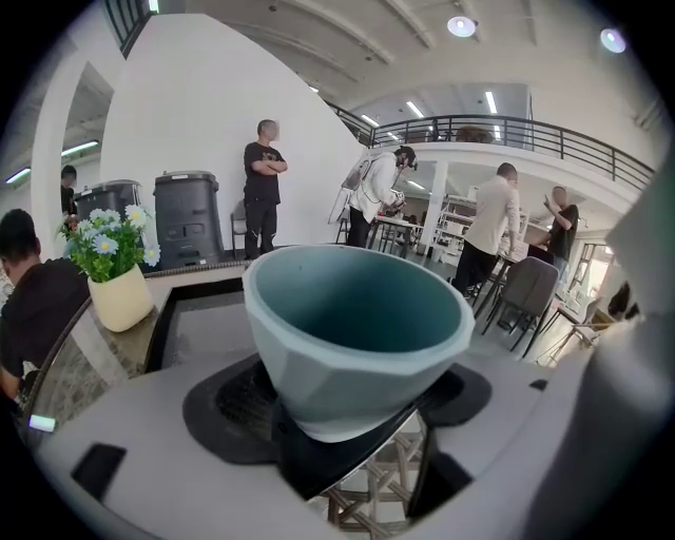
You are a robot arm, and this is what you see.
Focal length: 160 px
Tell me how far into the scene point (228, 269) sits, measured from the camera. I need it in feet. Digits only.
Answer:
1.1
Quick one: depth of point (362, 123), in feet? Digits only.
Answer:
13.7
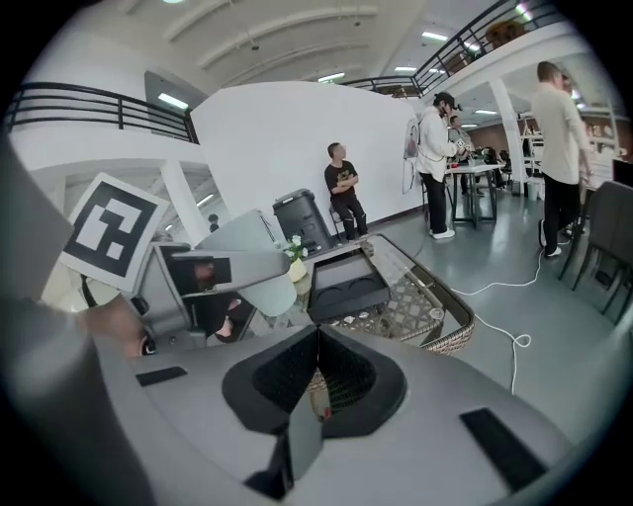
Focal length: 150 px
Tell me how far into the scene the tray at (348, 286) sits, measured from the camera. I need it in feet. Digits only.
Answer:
1.4
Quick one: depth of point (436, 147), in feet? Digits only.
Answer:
3.4
